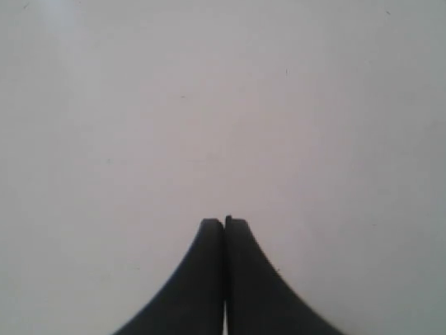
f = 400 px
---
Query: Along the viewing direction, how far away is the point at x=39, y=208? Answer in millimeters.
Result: It's about 259 mm away.
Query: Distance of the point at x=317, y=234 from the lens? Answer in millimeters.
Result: I'd say 236 mm.
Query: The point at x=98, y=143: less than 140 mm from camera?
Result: No
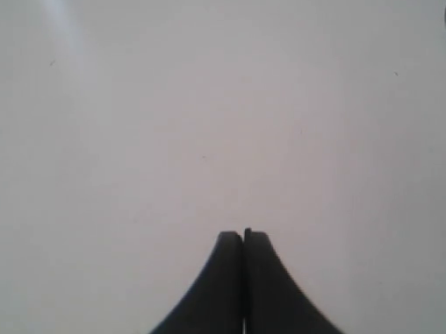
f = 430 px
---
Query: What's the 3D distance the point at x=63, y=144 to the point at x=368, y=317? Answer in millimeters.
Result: 285 mm or so.
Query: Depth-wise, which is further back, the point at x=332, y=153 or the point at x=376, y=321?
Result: That would be the point at x=332, y=153.
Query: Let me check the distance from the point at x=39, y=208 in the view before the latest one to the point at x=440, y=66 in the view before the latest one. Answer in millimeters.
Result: Estimated: 308 mm.
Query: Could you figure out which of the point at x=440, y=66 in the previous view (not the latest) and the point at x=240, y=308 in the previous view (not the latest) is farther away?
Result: I'd go with the point at x=440, y=66 in the previous view (not the latest).
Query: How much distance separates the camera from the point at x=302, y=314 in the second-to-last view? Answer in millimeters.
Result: 73 mm.
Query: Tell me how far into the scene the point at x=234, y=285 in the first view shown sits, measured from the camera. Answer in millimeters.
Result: Approximately 85 mm.
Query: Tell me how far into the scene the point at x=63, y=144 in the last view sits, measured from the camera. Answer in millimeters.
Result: The camera is 391 mm from the point at x=63, y=144 in the last view.
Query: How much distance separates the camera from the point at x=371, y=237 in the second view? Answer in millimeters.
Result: It's 299 mm away.
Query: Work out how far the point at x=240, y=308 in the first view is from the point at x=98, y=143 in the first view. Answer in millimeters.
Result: Looks like 237 mm.
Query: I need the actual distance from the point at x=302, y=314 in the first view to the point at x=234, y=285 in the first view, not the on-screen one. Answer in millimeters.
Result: Estimated: 17 mm.
